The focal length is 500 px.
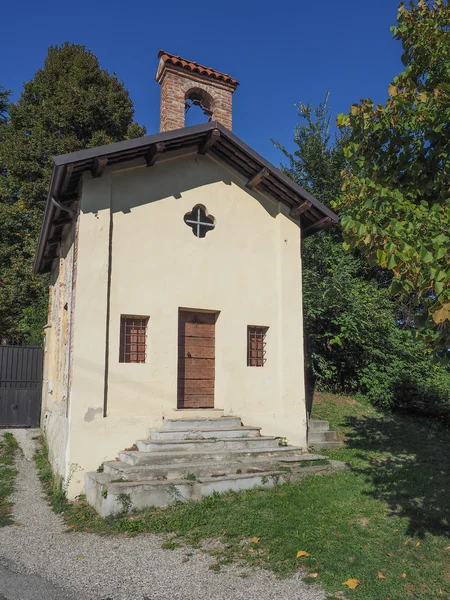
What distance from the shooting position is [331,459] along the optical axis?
876cm

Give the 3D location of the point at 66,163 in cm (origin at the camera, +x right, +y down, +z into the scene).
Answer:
(-250, -215, 787)

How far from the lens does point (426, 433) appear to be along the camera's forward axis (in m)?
11.6

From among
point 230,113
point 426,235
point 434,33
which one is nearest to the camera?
point 426,235

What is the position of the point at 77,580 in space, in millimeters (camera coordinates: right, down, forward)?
(-1451, 2759, 4910)

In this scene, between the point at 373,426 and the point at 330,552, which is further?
the point at 373,426

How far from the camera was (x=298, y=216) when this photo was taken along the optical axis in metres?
10.5

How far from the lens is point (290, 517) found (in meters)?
6.23

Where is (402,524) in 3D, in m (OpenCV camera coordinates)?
(2.14, 2.71, 6.02)

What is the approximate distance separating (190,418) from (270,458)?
1.56m

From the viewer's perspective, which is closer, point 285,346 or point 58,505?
point 58,505

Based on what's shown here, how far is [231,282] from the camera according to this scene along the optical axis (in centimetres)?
965

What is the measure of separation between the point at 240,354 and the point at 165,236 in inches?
103

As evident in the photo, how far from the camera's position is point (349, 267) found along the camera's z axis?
1510cm

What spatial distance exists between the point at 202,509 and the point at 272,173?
6.24 meters

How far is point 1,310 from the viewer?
18.7m

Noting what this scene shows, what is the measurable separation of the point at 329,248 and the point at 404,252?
42.4 ft

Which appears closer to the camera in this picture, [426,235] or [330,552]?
[426,235]

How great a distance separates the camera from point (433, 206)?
14.4 ft

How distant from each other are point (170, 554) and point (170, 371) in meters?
3.70

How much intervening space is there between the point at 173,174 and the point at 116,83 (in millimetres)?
15613

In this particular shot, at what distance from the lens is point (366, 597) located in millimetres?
4383

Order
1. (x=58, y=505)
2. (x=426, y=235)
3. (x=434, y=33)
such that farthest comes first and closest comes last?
(x=58, y=505) > (x=434, y=33) > (x=426, y=235)
